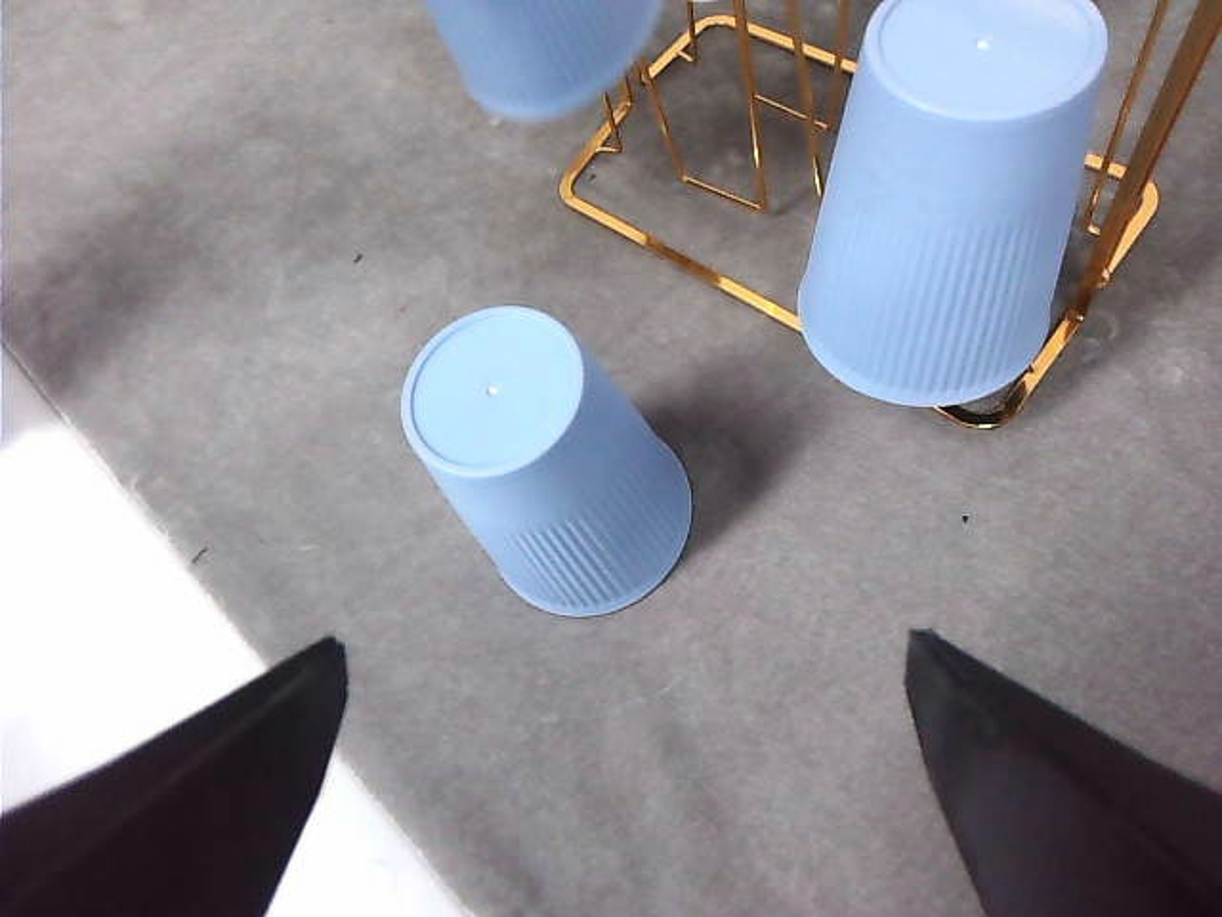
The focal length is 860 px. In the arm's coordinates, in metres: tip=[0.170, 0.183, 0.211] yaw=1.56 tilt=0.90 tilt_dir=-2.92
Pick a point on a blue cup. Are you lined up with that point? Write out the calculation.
Blue cup: pixel (927, 291)
Where the gripper would land if lowered straight down: (780, 810)
Offset right in the image ~ 0.062 m
Offset up in the image ~ 0.126 m
Image right, in the arm's axes = (cos(yaw), sin(yaw)) = (cos(1.56), sin(1.56)) = (0.011, 1.000)
Image up, in the arm's axes = (-sin(yaw), cos(yaw)) = (-1.000, 0.011)
Move = offset right * image right + offset up * image up = 0.062 * (0.011, 1.000) + 0.126 * (-1.000, 0.011) = (-0.125, 0.063) m
Goal = tip + move = (0.170, 0.183) + (-0.125, 0.063) = (0.045, 0.246) m
Distance to move = sqrt((-0.125)**2 + 0.063**2) = 0.140 m
Lined up (within 0.02 m)? 0.140 >= 0.02, so no
